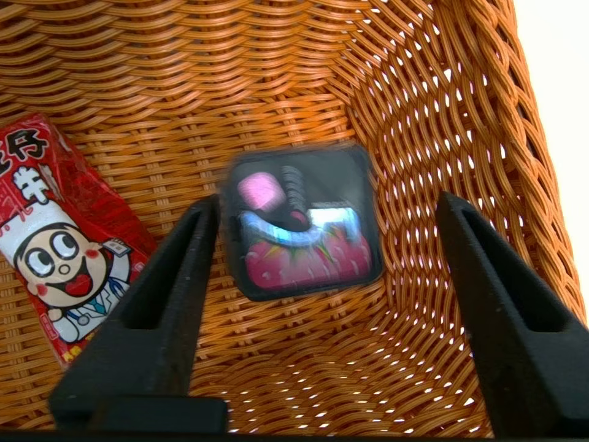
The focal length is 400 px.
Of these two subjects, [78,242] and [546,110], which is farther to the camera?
[546,110]

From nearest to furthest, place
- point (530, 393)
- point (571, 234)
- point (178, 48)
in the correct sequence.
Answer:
point (530, 393) → point (178, 48) → point (571, 234)

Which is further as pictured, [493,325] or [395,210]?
[395,210]

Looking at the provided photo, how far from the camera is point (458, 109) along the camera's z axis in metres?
0.15

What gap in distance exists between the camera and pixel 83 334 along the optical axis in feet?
0.45

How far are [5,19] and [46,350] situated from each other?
131 mm

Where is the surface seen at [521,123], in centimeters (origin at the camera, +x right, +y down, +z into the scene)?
(7.5, -3.3, 13.2)

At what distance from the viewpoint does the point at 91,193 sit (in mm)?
165

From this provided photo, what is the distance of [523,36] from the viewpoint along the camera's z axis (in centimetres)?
24.7

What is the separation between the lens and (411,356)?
0.17 m

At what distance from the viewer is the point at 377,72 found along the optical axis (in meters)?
0.18

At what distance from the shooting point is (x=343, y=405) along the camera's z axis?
15.5 cm

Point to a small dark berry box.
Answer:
(307,258)

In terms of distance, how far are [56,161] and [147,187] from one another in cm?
4.2

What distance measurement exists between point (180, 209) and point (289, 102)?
7.7 cm

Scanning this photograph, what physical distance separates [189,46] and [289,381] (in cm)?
14.6

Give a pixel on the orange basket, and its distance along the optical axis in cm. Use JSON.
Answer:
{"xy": [534, 154], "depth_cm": 13.5}

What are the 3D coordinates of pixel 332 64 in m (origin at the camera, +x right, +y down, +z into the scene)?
(0.018, -0.075, 0.191)

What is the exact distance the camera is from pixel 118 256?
0.474 feet
